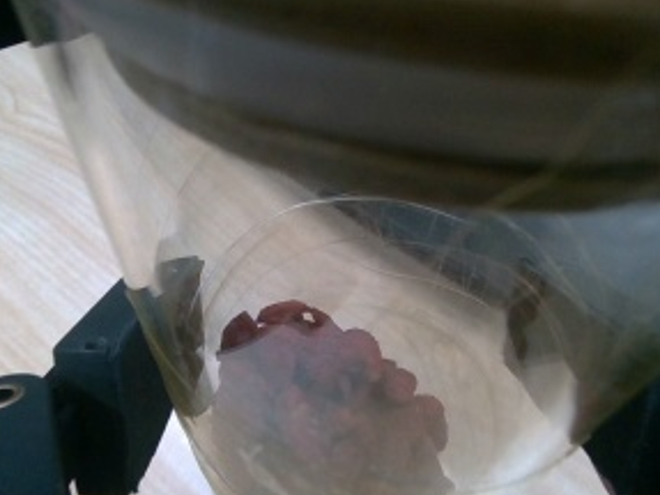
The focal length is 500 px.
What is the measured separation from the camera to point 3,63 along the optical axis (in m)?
0.383

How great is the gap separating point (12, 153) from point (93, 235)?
3.91 inches

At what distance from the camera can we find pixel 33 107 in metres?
0.347

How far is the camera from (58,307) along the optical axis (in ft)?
0.779

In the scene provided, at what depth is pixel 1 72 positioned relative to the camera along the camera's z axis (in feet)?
1.226

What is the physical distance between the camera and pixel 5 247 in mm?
259

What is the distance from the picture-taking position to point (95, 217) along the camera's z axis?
280 millimetres

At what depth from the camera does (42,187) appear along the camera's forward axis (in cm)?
29.3

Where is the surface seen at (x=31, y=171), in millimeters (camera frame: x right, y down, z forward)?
(-184, -47, 301)

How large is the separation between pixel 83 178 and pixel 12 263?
2.82 inches

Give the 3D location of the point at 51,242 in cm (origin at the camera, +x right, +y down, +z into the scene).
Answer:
(-15.0, -0.2, 26.4)

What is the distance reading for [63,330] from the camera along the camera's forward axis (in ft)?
0.753

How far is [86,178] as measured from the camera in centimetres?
30.0

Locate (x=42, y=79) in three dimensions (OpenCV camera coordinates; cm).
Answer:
(-21.8, -12.8, 37.2)
